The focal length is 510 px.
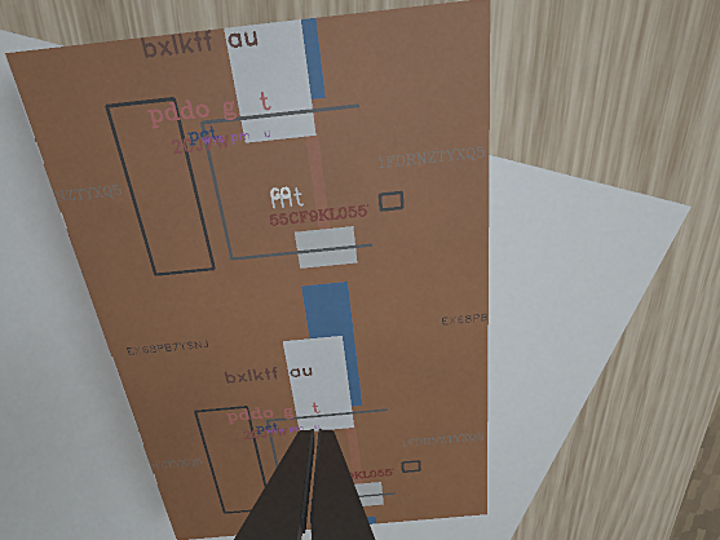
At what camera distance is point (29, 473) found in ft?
0.940

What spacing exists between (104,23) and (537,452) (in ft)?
0.968

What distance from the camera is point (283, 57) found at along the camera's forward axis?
17.0 centimetres

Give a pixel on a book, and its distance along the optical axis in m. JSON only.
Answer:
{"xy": [286, 248], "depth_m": 0.199}

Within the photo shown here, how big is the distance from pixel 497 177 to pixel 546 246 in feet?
0.137

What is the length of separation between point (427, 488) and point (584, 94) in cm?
19.5

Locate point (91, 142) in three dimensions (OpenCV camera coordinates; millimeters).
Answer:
(-96, -45, 180)

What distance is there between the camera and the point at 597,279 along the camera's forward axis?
24.4cm

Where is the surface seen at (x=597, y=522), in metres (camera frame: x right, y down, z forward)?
(0.146, 0.155, 0.317)

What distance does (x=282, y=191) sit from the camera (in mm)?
189

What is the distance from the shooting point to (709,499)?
1201mm

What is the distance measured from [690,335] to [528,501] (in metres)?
0.132

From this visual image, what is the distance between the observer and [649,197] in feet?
0.746

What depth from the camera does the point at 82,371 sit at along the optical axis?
0.259m

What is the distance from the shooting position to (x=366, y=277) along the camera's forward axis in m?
0.205
